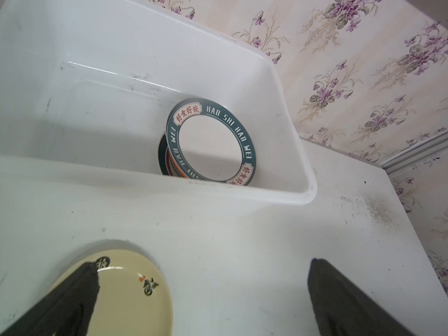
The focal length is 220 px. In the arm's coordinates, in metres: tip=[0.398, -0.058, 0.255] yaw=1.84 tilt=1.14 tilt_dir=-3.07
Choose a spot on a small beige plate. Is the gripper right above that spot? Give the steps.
Small beige plate: pixel (133, 312)
Spot straight below the gripper: (131, 303)
Offset right in the picture ≈ 0.004 m
Offset up in the picture ≈ -0.008 m
Picture right, in the arm's axes = (cos(yaw), sin(yaw)) = (cos(1.84), sin(1.84)) = (-0.266, 0.964)
Picture up, in the arm's axes = (-sin(yaw), cos(yaw)) = (-0.964, -0.266)
Move = offset right × picture right + offset up × picture up = 0.004 × (-0.266, 0.964) + (-0.008) × (-0.964, -0.266) = (0.007, 0.006) m
Goal = tip + move = (0.398, -0.058) + (0.007, 0.006) = (0.405, -0.052) m
Length of the move = √(0.007² + 0.006²) = 0.009 m
Lined up (within 0.02 m)? 0.009 < 0.02, so yes
